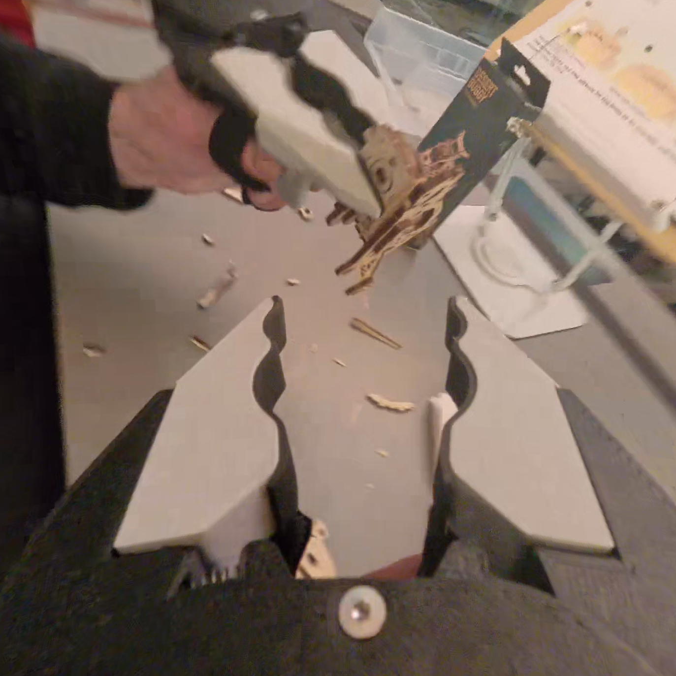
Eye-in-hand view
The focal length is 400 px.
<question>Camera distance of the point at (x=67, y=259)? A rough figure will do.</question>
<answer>approximately 13 inches</answer>
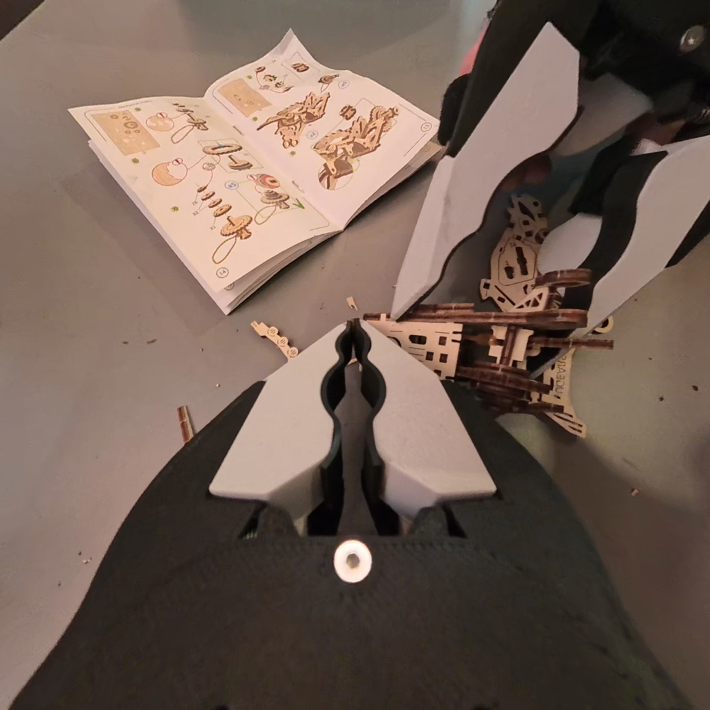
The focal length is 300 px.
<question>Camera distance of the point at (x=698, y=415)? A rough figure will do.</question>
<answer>approximately 6 inches</answer>
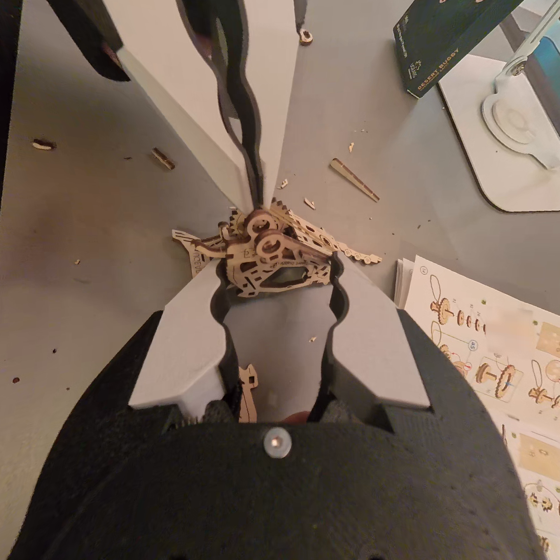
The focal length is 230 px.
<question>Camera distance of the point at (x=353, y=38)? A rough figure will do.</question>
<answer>approximately 10 inches</answer>
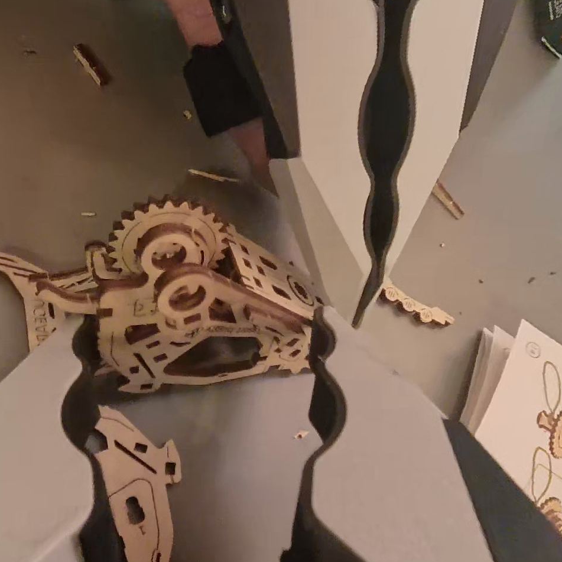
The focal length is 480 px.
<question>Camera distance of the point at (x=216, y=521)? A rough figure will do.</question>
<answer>approximately 6 inches</answer>
